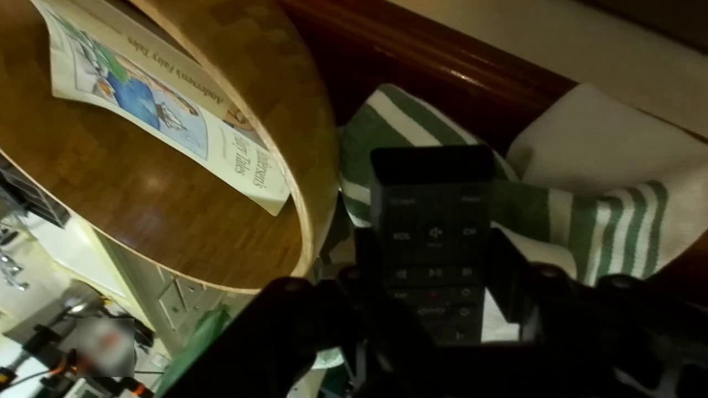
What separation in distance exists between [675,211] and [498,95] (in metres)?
0.120

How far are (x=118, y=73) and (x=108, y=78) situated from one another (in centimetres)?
1.8

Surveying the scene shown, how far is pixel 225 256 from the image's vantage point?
0.342 metres

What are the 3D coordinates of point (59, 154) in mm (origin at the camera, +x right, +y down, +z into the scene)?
(-238, -37, 326)

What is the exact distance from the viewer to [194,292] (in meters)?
1.951

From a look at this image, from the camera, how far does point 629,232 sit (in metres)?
0.227

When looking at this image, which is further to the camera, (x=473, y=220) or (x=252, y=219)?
(x=252, y=219)

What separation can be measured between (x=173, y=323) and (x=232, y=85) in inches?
78.49

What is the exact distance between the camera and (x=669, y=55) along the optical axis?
0.522m

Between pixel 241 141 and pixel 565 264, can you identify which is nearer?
pixel 565 264

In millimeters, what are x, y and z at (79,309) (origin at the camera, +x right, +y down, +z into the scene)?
(-1141, 448, 1677)

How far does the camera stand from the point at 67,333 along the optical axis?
1.681 m

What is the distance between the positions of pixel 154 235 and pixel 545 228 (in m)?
0.307

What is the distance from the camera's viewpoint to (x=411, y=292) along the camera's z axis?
15.9cm

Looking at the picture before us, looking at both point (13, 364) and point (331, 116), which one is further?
point (13, 364)

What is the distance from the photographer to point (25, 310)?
5.165 feet

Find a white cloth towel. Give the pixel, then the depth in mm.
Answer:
[580, 220], 228 mm

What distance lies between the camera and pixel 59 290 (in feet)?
5.475
